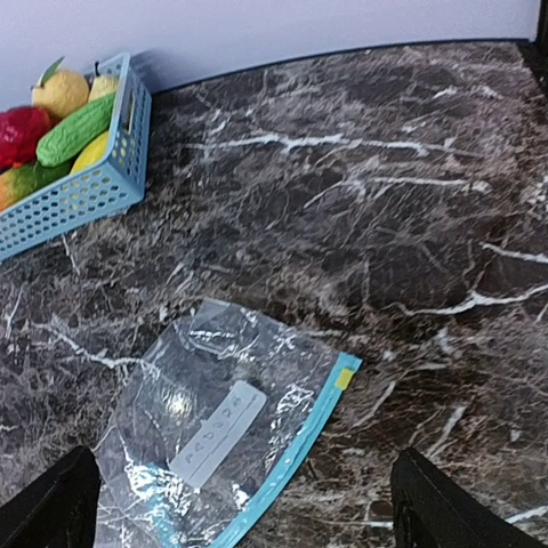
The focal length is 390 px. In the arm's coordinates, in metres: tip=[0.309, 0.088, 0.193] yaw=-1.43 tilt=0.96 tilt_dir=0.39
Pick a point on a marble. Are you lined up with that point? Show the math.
Marble: pixel (385, 200)
Spot straight below the gripper: (336, 461)
Offset right in the image ≈ 0.063 m
Offset up in the image ≈ 0.204 m
Image right, in the arm's axes = (cos(yaw), sin(yaw)) = (cos(-1.43), sin(-1.43)) = (0.140, -0.990)
Image up, in the arm's axes = (-sin(yaw), cos(yaw)) = (0.990, 0.140)
Move = offset right * image right + offset up * image up = 0.063 * (0.140, -0.990) + 0.204 * (0.990, 0.140) = (0.211, -0.034) m
New position = tip + move = (0.309, 0.088) + (0.211, -0.034) = (0.520, 0.054) m
Length of the move = sqrt(0.211^2 + (-0.034)^2) = 0.214 m
Lined up (within 0.02 m)? 0.214 >= 0.02, so no
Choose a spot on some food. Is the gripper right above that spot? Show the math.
Food: pixel (75, 131)
Spot straight below the gripper: (336, 461)
Offset right in the image ≈ -0.230 m
Offset up in the image ≈ 0.321 m
Image right, in the arm's axes = (cos(yaw), sin(yaw)) = (cos(-1.43), sin(-1.43)) = (0.140, -0.990)
Image up, in the arm's axes = (-sin(yaw), cos(yaw)) = (0.990, 0.140)
Move = offset right * image right + offset up * image up = -0.230 * (0.140, -0.990) + 0.321 * (0.990, 0.140) = (0.286, 0.273) m
New position = tip + move = (0.309, 0.088) + (0.286, 0.273) = (0.595, 0.361) m
Length of the move = sqrt(0.286^2 + 0.273^2) = 0.395 m
Lined up (within 0.02 m)? 0.395 >= 0.02, so no
